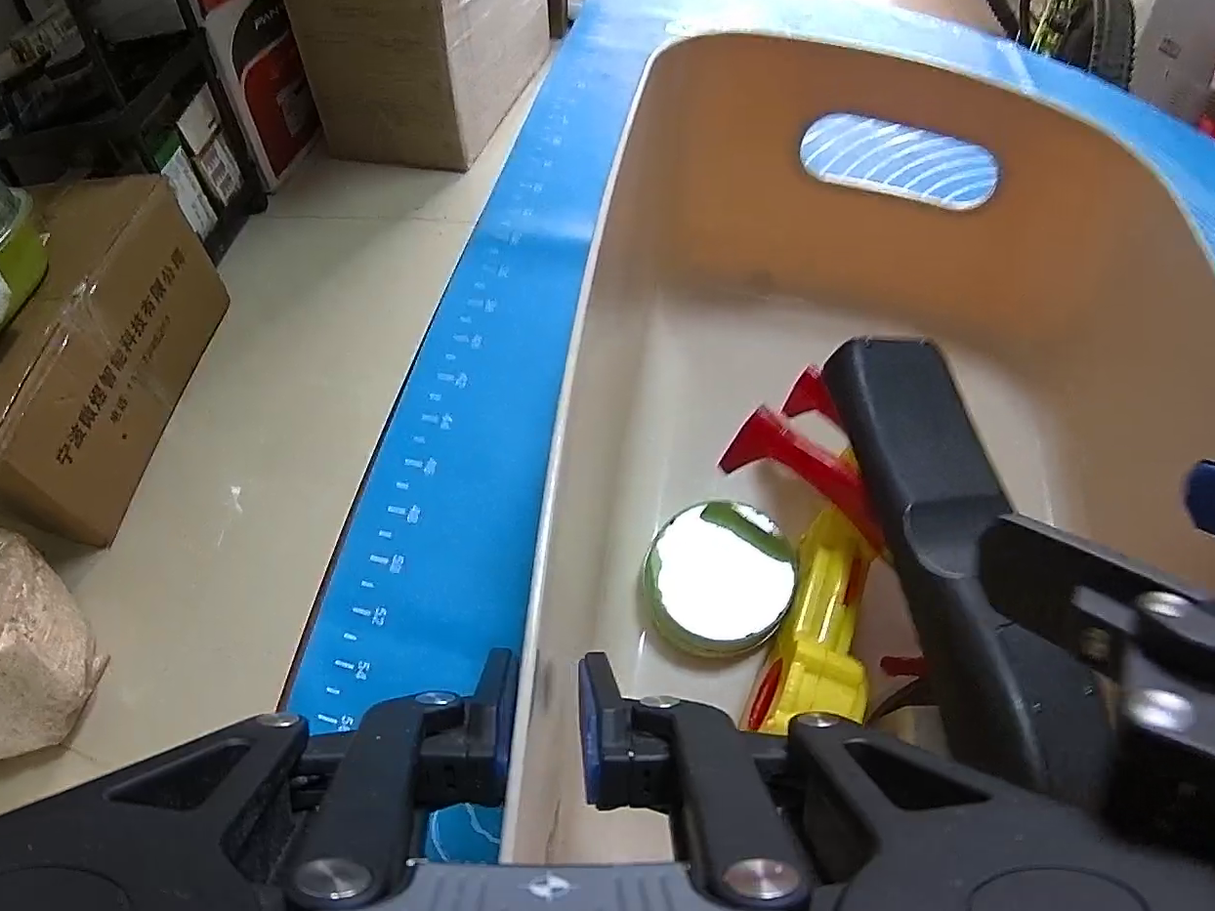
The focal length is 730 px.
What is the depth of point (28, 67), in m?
0.638
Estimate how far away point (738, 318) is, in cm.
28.8
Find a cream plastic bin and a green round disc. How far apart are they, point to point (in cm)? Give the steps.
Cream plastic bin: pixel (1073, 302), depth: about 23.6 cm
Green round disc: pixel (721, 565), depth: about 22.1 cm
Gap in the image plane: about 19.1 cm
Depth gap = 23.6 - 22.1 = 1.5 cm
Straight-line distance = sqrt(gap in the image plane^2 + depth gap^2) = sqrt(19.1^2 + 1.5^2) = 19.2 cm
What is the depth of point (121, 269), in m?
0.685
